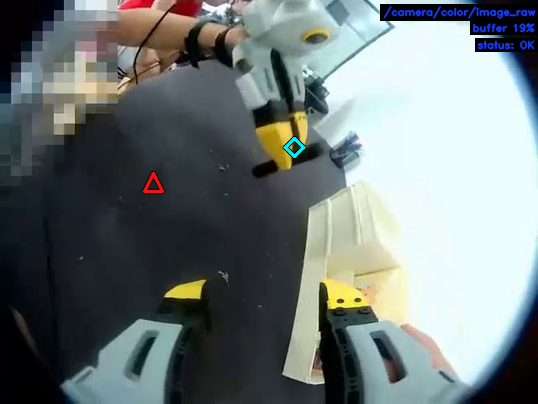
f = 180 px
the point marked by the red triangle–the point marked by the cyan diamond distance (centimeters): 18.5
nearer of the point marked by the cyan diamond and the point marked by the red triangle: point marked by the cyan diamond
